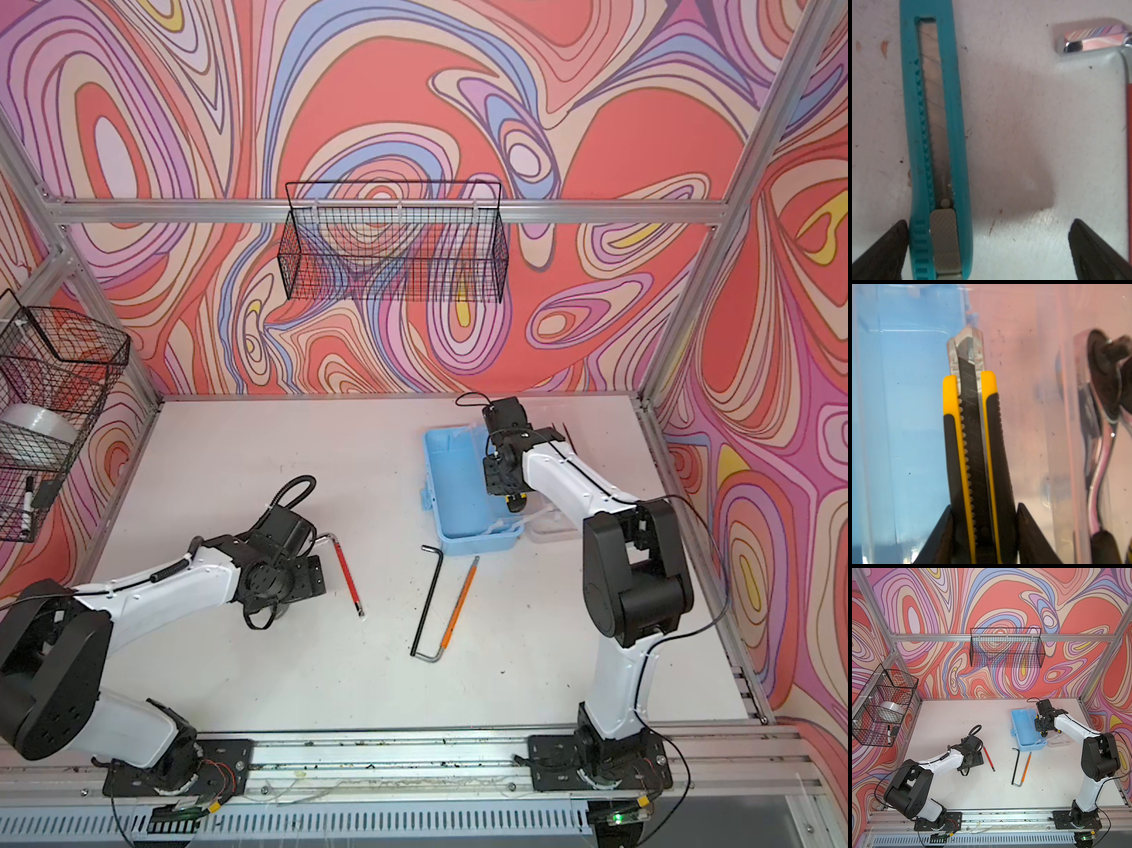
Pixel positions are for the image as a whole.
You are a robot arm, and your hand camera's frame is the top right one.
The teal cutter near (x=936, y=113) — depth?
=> Around 0.088 metres.
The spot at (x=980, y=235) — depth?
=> Around 0.111 metres.
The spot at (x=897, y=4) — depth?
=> Around 0.083 metres.
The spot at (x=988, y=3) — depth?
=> Around 0.087 metres.
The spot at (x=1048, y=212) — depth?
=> Around 0.114 metres.
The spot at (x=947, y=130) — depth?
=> Around 0.088 metres.
